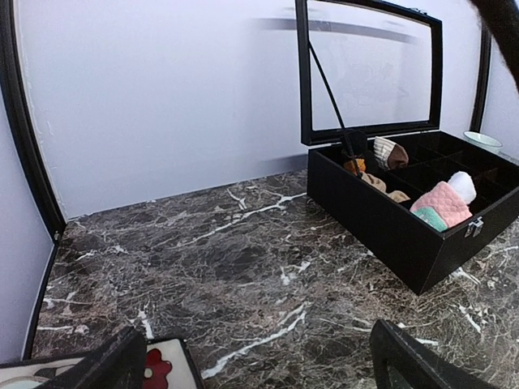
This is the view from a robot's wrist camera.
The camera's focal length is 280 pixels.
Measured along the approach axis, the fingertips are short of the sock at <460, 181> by 16 cm.
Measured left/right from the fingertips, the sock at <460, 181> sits 21 cm to the right.
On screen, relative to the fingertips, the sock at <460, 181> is higher.
